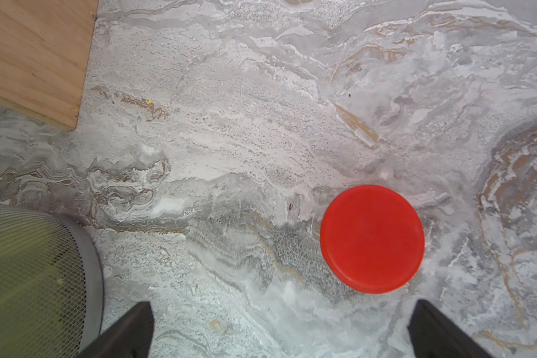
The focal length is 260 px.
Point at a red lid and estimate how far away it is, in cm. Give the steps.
Pixel: (370, 232)
Endpoints: (320, 239), (424, 239)
Apparent span = 424 - 320 = 104 px
Actual span ~ 6.5 cm
Distance = focal length * actual span / apparent span = 260 * 6.5 / 104 = 16.2 cm
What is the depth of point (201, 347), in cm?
21.2
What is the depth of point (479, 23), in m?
0.223
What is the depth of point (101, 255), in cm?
25.8
